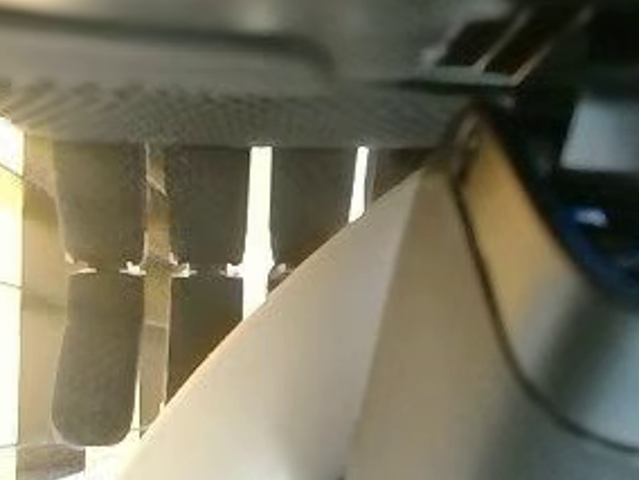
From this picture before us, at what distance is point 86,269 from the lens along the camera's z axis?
125 mm

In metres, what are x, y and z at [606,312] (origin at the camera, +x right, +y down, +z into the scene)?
(0.019, 0.005, 0.046)

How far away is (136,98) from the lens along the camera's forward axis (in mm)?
79

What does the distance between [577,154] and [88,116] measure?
5.6 cm

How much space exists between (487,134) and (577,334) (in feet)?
0.063

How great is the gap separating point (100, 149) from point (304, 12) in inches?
2.02

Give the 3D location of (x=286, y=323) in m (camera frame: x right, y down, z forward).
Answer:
(-0.004, 0.010, 0.078)

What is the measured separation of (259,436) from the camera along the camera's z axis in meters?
0.081

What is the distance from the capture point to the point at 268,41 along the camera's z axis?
0.217 ft

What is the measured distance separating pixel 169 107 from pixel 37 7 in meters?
0.021

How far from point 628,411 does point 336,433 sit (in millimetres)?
39

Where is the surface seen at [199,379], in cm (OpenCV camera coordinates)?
(-1.5, 1.7, 8.1)

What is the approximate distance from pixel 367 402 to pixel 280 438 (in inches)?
0.55

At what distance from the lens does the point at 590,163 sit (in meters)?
0.055

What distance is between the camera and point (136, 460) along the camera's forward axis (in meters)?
0.085

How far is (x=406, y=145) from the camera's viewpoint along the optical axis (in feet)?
0.273

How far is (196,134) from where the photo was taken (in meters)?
0.090

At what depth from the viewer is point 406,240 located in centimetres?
6.9
